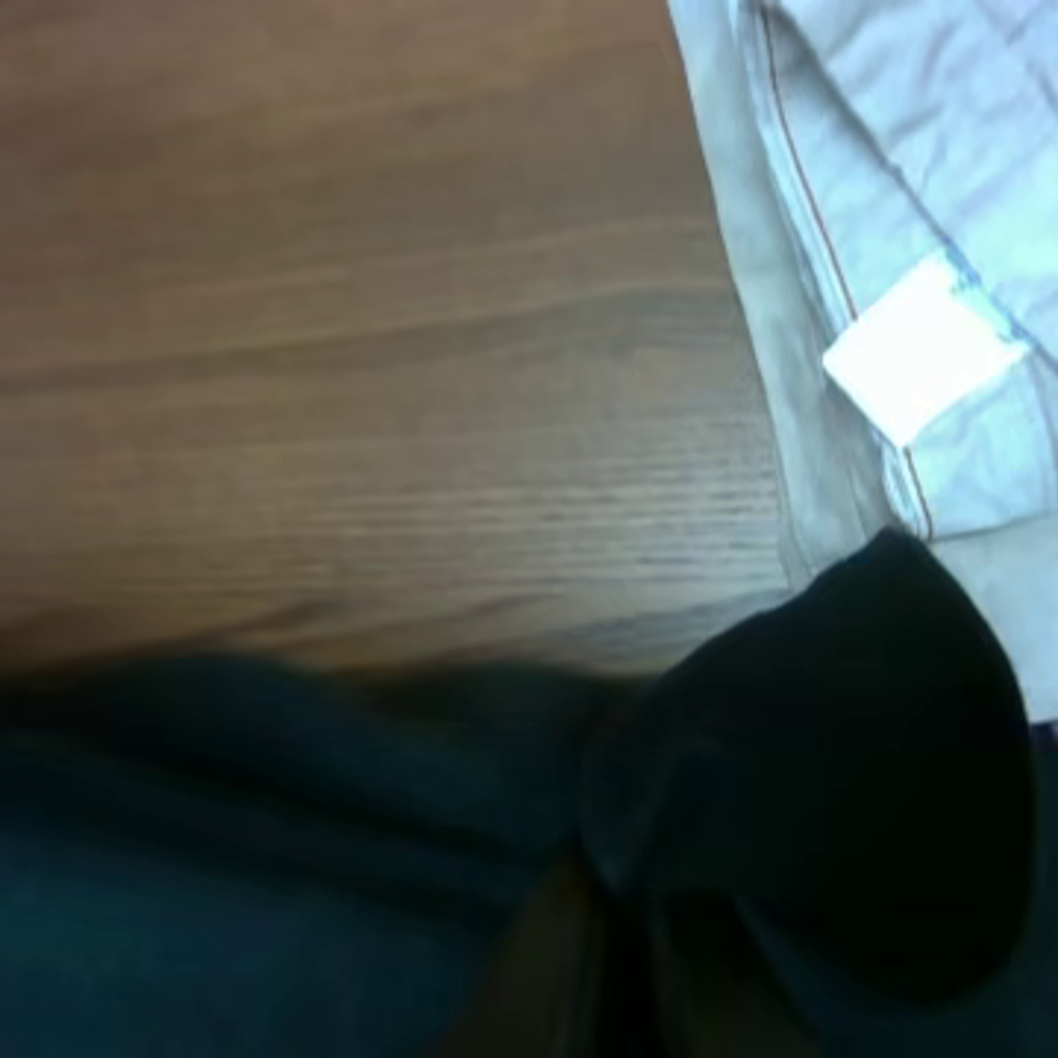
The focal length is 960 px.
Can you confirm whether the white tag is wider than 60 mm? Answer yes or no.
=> no
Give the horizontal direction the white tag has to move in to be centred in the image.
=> left
